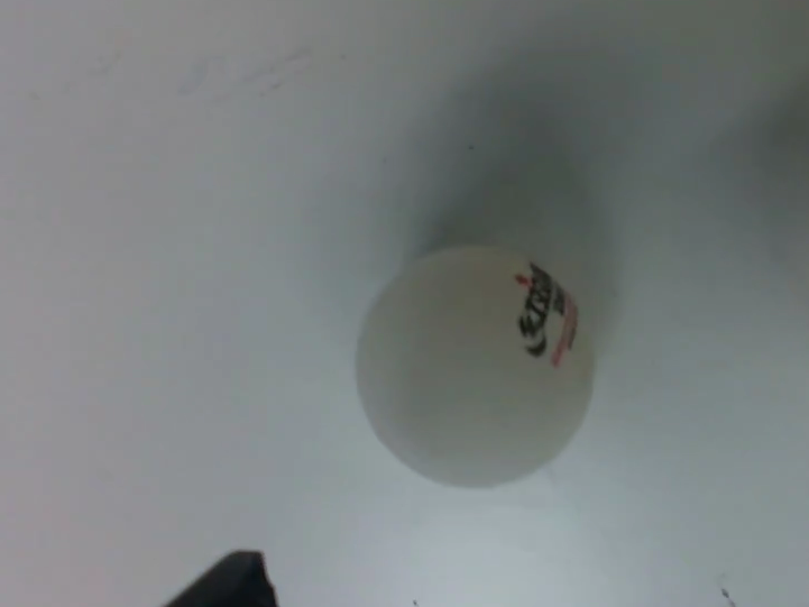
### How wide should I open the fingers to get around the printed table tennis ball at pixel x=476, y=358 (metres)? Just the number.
0.038

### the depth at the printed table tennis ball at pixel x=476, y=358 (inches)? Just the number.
6.3

